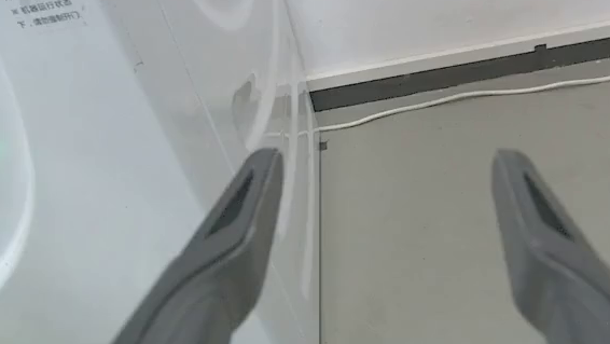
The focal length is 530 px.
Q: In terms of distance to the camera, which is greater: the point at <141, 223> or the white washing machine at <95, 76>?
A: the point at <141, 223>
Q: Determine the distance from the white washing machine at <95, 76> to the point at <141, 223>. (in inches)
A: about 4.1 inches
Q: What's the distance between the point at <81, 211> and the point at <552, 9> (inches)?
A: about 29.0 inches
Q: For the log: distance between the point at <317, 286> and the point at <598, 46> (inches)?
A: about 23.5 inches
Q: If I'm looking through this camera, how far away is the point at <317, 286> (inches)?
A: about 25.3 inches
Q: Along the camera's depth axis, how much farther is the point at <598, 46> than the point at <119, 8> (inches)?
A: about 21.8 inches
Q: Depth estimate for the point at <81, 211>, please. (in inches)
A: about 13.0 inches
